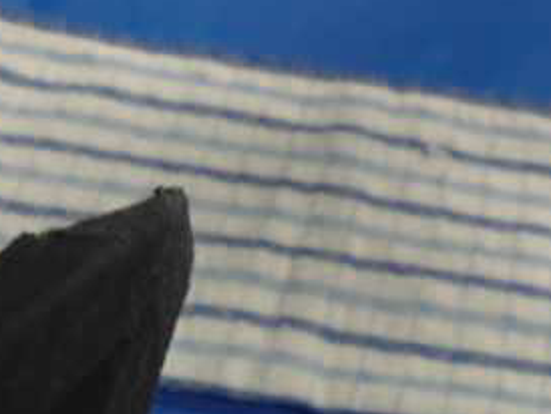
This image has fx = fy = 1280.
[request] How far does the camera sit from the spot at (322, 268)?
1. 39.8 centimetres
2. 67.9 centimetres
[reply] 1. 39.8 centimetres
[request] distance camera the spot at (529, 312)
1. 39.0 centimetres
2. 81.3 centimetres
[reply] 1. 39.0 centimetres
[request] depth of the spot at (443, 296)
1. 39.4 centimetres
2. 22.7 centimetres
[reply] 1. 39.4 centimetres
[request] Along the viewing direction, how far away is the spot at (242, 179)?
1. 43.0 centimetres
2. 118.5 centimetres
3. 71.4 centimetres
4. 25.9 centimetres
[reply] 1. 43.0 centimetres
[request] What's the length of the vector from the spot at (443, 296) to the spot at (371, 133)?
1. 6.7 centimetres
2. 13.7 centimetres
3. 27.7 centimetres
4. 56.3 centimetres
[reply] 1. 6.7 centimetres
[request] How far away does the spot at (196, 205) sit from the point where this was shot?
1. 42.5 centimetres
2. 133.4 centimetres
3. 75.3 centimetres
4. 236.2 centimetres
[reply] 1. 42.5 centimetres
